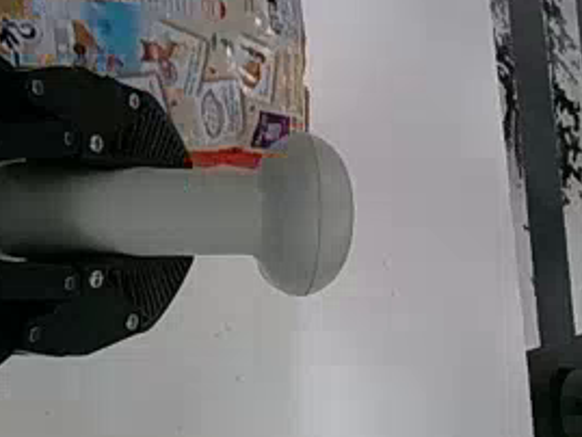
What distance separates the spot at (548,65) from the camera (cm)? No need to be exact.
220 cm.
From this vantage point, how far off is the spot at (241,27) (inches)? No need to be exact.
12 in.
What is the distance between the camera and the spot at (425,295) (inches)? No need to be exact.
18 in.
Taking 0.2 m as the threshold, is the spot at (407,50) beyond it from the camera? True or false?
True.
